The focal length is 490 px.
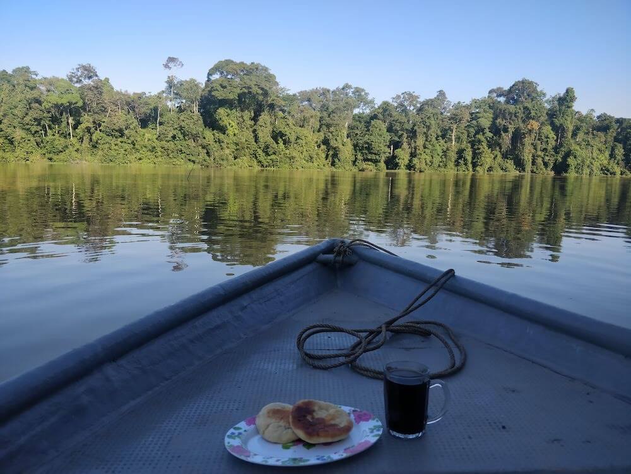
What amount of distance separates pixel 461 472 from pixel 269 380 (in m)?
0.69

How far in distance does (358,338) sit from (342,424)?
710 mm

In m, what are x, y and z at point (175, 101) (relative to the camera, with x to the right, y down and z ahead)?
(-12.90, -12.49, 45.44)

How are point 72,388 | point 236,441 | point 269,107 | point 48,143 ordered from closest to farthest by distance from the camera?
point 236,441, point 72,388, point 48,143, point 269,107

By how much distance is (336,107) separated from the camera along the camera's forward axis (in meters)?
51.7

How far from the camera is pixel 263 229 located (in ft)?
32.1

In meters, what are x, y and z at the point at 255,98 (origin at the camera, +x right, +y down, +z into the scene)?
(-5.14, -11.76, 42.00)

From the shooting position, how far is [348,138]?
45.7 metres

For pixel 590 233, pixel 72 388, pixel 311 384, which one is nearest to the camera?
pixel 72 388

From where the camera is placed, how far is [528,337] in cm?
185

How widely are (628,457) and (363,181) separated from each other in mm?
26968

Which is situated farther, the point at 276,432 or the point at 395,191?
the point at 395,191

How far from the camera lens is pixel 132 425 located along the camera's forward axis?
4.30 feet

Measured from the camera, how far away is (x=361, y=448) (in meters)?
1.07

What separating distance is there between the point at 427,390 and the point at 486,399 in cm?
43

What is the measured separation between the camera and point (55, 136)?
3491 cm

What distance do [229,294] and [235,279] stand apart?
11 cm

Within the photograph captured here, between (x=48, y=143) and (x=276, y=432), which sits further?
(x=48, y=143)

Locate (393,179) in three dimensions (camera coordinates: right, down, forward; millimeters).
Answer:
(4977, -3687, 31438)

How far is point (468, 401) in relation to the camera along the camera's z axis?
57.1 inches

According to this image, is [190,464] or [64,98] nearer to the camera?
[190,464]

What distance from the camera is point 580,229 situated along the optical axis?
11211mm

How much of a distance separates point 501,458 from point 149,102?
41714mm
